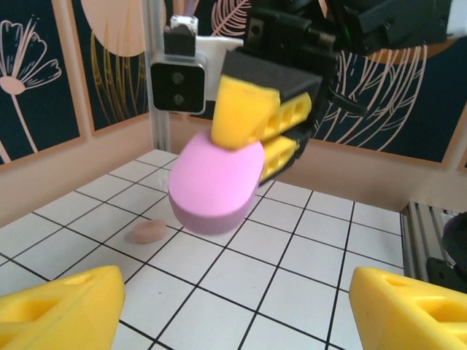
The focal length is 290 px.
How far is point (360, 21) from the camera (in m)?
0.22
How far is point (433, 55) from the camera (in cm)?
57.1
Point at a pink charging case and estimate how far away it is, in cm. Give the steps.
Position in the image: (213, 180)
Edges: (201, 233), (221, 148)
Size in the image = √((221 − 201)² + (233 − 148)²) = 87 px
Actual size ≈ 4.2 cm
Distance from the camera = focal length × actual size ÷ size in the image = 290 × 4.2 ÷ 87 = 14.0 cm
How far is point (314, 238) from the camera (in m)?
0.56
